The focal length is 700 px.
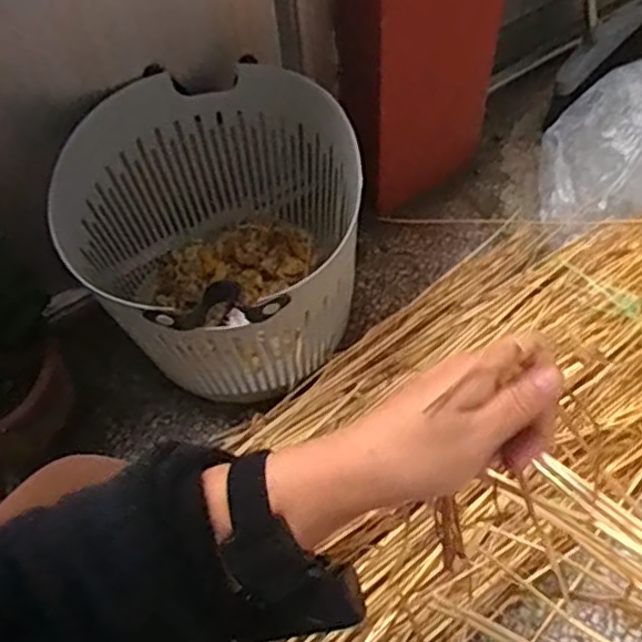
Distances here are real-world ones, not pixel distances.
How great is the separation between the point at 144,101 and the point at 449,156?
1.574 ft

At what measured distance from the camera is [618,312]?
2.932 feet

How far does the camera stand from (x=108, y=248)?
89.4 centimetres

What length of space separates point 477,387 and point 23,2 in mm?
698

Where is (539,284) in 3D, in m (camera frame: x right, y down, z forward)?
(0.294, -0.048, 0.937)

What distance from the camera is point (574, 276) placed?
935 mm

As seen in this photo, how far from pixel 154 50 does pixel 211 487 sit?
0.731m

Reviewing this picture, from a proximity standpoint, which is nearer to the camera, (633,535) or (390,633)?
(633,535)

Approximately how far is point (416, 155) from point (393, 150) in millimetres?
50

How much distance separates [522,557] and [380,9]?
0.651m

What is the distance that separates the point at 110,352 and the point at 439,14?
625 mm

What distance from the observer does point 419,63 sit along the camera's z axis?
3.072 ft

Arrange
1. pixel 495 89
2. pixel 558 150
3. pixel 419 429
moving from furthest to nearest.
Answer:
pixel 495 89 > pixel 558 150 > pixel 419 429

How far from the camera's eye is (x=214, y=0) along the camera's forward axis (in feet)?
2.923

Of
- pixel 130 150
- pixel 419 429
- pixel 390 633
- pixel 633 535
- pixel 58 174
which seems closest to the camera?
pixel 419 429

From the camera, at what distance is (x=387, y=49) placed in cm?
88.5

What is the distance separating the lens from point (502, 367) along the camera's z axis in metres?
0.343

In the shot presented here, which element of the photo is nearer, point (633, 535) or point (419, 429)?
point (419, 429)

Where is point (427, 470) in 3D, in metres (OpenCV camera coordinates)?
(0.051, 0.072, 0.332)

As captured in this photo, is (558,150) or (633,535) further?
(558,150)

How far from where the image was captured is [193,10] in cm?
89.6

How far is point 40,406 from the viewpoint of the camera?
843mm

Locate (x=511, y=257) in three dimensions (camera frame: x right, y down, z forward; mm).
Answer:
(272, -89, 997)
